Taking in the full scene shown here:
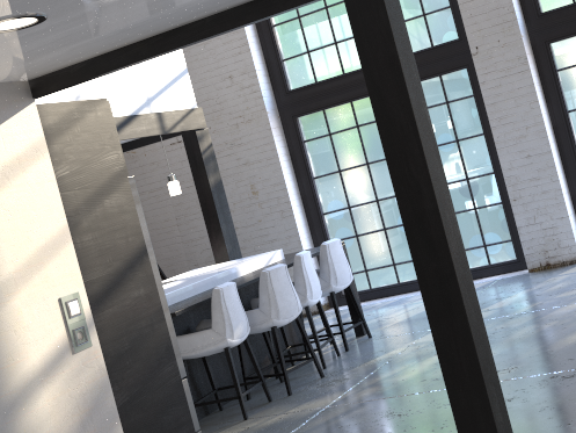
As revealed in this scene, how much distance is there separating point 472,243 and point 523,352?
4.05m

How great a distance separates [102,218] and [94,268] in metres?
0.27

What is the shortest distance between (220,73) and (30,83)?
7.00 metres

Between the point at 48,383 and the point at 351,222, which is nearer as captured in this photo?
the point at 48,383

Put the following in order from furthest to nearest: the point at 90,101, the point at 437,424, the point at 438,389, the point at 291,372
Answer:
the point at 291,372 > the point at 438,389 > the point at 437,424 > the point at 90,101

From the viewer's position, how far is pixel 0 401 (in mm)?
4286

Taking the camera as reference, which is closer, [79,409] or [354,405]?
[79,409]

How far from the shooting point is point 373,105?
386 centimetres

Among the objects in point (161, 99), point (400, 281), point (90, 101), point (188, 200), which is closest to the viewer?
point (90, 101)

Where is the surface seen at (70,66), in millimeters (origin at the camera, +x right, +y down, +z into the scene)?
(-973, -672, 4668)

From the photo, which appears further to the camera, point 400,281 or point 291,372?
point 400,281

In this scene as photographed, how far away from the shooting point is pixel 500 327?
798 cm

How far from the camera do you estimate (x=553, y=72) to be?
33.3ft

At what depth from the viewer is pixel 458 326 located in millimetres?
3835

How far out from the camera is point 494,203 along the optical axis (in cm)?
1073

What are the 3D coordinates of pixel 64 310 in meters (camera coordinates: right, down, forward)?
(-0.99, 0.41, 4.68)

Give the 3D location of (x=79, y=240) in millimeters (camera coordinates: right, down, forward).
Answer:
(-986, 113, 4984)

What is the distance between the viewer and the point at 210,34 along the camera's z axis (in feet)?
14.1

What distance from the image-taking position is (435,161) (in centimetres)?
387

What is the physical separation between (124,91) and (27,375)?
4.60 meters

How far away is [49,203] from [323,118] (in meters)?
7.01

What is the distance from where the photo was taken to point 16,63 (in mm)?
4272

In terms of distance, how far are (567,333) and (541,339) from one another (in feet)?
0.60
